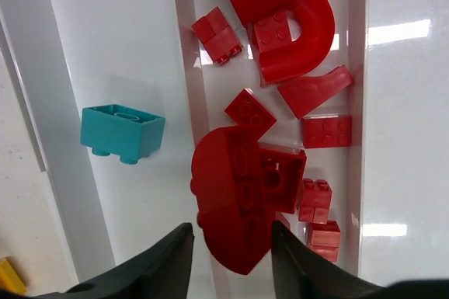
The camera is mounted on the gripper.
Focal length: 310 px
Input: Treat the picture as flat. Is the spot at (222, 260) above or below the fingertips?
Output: below
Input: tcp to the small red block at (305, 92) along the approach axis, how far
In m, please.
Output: 0.054 metres
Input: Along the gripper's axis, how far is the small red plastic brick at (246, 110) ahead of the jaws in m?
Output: 0.056 metres
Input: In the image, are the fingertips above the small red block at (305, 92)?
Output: no
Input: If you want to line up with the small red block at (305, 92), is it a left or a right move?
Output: right
